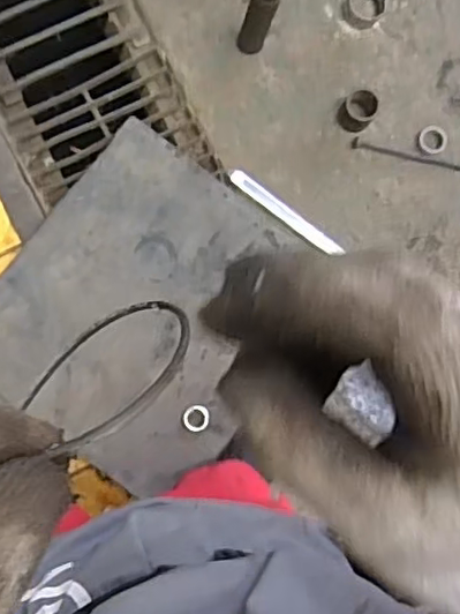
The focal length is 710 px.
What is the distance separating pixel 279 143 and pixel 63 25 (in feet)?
1.75

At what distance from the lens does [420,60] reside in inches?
61.16

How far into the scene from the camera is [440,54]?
156.0 cm

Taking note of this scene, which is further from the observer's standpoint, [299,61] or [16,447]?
[299,61]

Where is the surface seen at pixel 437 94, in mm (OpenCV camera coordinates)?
(425, -440, 1554)

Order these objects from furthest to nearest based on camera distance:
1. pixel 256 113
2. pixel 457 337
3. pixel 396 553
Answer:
1. pixel 256 113
2. pixel 396 553
3. pixel 457 337

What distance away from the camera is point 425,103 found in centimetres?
154.8

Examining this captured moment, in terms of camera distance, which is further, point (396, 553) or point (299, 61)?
point (299, 61)

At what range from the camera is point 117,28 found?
154.6cm

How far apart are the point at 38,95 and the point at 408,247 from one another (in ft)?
2.76

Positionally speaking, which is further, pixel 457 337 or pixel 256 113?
pixel 256 113

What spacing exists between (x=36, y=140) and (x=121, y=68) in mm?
244

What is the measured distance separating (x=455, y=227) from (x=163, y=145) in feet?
2.06

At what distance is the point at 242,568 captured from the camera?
1.376 feet

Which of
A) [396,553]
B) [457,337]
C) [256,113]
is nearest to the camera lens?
[457,337]

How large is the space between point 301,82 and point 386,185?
0.924 ft

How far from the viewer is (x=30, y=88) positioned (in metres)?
1.48

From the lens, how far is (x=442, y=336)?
18.3 centimetres

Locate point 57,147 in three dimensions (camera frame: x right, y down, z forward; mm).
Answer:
(-372, -339, 1497)

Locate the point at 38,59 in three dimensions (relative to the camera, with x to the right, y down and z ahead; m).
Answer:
(-0.415, -0.529, 1.514)

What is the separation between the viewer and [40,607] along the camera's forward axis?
17.93 inches

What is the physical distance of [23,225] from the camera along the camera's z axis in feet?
4.61

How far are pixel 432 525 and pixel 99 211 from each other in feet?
4.28
